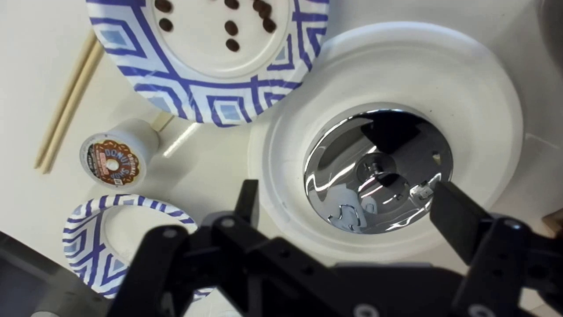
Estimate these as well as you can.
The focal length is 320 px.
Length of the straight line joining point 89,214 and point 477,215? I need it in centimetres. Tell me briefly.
roughly 29.5 centimetres

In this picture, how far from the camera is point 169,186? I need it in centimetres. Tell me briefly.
Depth: 31.0 centimetres.

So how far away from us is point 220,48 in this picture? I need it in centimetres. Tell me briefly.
Somewhere near 24.2 centimetres.

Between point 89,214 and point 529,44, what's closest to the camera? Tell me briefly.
Going with point 529,44.

